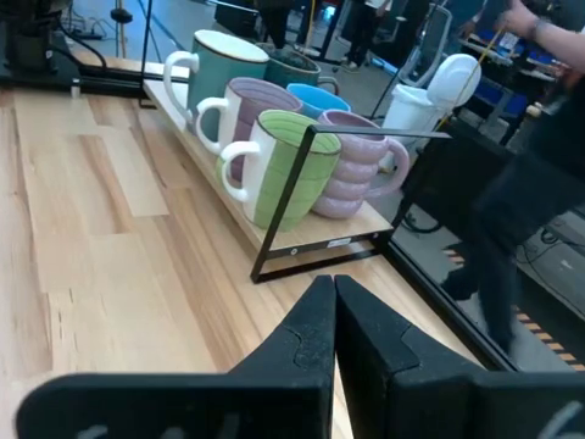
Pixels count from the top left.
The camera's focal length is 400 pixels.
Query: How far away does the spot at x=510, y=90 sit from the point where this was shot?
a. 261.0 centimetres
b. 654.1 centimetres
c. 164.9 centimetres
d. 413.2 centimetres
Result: a.
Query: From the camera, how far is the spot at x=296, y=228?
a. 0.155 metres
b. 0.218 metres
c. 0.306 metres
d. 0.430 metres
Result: d.
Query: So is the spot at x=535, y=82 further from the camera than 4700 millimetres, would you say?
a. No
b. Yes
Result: a.
